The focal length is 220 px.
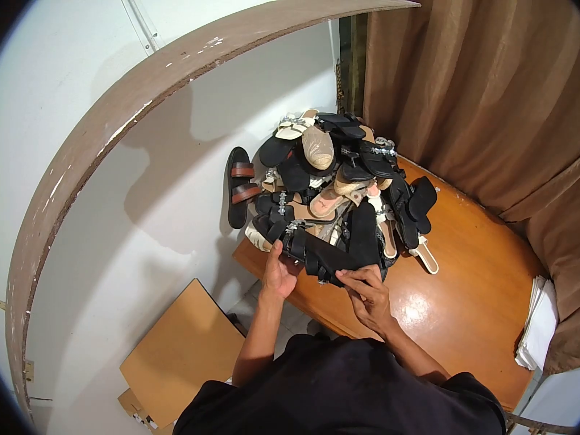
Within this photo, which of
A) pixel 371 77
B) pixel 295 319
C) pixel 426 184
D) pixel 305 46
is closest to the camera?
pixel 305 46

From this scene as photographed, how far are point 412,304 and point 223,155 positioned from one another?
2.628 ft

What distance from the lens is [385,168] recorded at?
1.859ft

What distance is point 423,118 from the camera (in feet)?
2.075

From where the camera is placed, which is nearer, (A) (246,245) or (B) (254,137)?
(B) (254,137)

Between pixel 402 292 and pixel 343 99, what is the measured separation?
2.720 ft

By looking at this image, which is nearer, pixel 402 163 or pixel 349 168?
pixel 349 168

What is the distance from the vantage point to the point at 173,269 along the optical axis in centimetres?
77.6

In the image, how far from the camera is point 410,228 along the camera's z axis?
26.36 inches

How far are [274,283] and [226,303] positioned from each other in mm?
1066

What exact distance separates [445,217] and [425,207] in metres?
0.133

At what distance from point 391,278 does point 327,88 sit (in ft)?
2.516

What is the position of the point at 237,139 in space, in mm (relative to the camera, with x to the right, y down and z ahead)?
(-166, -243, 656)

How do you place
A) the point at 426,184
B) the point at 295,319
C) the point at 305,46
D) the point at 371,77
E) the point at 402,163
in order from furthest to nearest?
the point at 295,319 > the point at 402,163 > the point at 426,184 > the point at 371,77 > the point at 305,46

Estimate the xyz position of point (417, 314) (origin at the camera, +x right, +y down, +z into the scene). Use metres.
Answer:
(0.435, 0.340, 0.628)

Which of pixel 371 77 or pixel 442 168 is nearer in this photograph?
pixel 371 77

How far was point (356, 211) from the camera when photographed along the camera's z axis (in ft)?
2.401

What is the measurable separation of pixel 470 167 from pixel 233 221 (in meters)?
0.927

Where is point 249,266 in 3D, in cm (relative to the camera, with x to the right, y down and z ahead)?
(-15.6, 18.7, 82.9)

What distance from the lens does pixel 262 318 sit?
0.425m

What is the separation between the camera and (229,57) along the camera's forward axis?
0.531 feet

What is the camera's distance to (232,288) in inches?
51.31

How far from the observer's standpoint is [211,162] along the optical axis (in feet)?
2.099
